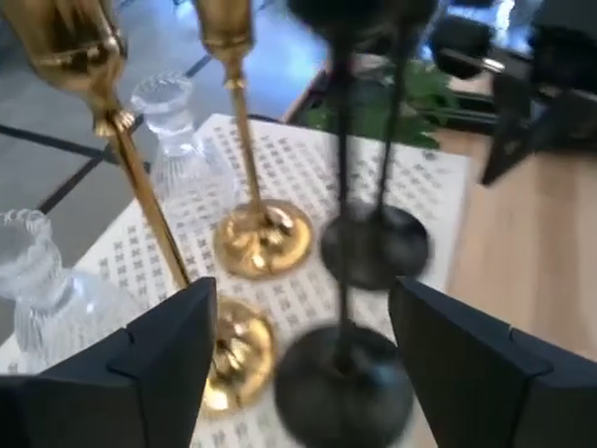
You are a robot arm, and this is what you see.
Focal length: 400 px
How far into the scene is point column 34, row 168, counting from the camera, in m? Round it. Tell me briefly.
Point column 34, row 168 lies at roughly 1.95 m from the camera.
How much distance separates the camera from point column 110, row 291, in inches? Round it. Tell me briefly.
Relative to the camera, point column 110, row 291 sits at a depth of 9 in.
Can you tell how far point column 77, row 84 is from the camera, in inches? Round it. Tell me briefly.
The range from the camera to point column 77, row 84 is 4 in.
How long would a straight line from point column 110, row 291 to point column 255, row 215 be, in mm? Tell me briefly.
As the crow flies, point column 110, row 291 to point column 255, row 215 is 101 mm.
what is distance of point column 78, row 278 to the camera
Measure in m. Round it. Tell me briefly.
In this image, the depth of point column 78, row 278 is roughly 0.20 m.
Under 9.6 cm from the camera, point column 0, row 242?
Nope.
